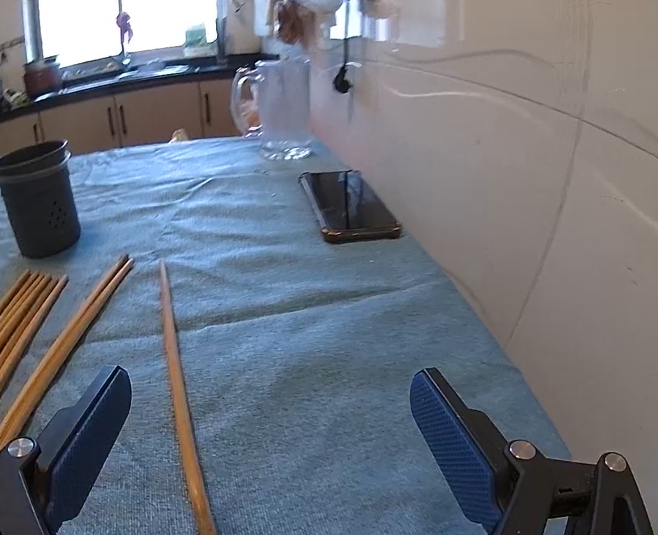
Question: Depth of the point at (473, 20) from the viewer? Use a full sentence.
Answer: In this image, the depth of the point at (473, 20) is roughly 34.8 cm.

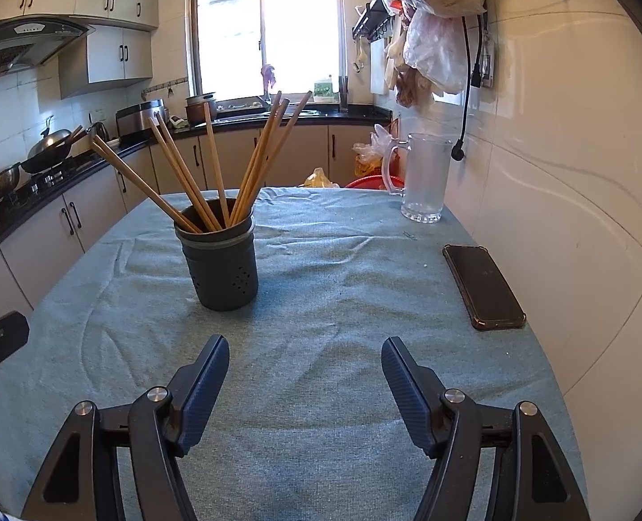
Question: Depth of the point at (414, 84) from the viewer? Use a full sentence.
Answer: In this image, the depth of the point at (414, 84) is roughly 84.3 cm.

